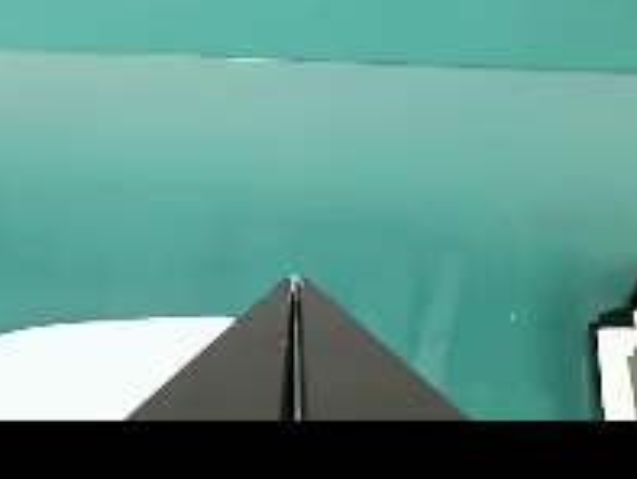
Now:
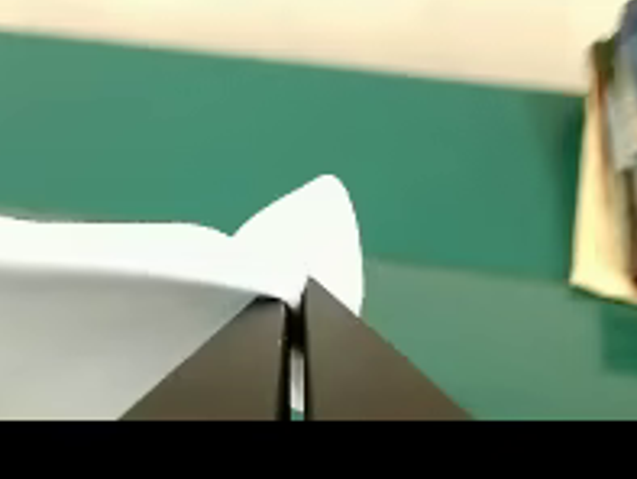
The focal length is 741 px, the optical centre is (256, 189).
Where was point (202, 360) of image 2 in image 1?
on the gripper
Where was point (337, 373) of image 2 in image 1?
on the gripper
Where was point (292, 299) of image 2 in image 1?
moved
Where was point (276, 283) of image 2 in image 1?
moved
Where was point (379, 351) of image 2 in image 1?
on the gripper
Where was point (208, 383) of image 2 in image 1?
on the gripper
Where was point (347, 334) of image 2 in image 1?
on the gripper
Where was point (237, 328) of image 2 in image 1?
on the gripper
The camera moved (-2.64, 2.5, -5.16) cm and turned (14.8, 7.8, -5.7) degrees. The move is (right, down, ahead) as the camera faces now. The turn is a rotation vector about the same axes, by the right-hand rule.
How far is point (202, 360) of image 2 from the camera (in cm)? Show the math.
Match in image 1: it moves with the camera, so can't triangulate
Depth by eye ≈ 12.3 cm
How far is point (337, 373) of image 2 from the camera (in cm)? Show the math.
Match in image 1: it moves with the camera, so can't triangulate
Depth by eye ≈ 11.8 cm
